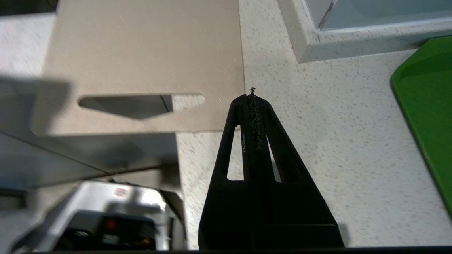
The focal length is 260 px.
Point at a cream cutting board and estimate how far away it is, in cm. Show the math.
Location: (146, 38)
Edges: (47, 52), (241, 52)
Span in the image = 241 - 47 = 194 px
True span ≈ 24.9 cm
Distance from the camera = focal length × true span / span in the image = 260 × 24.9 / 194 = 33.4 cm
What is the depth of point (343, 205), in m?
0.28
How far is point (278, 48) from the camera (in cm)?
34.5
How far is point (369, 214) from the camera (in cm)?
27.6
